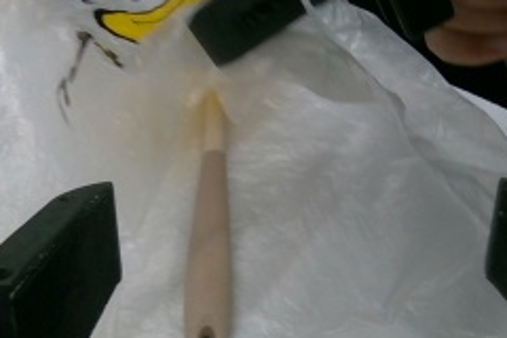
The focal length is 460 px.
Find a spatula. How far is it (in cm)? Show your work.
Position in the image: (210, 241)
Opposite edges: (191, 231), (229, 231)
Apparent size = 229 - 191 = 38 px
Physical size ~ 2.1 cm
Distance = focal length * physical size / apparent size = 460 * 2.1 / 38 = 25.4 cm
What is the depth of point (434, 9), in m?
0.154
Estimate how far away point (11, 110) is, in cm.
30.1
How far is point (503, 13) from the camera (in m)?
0.161
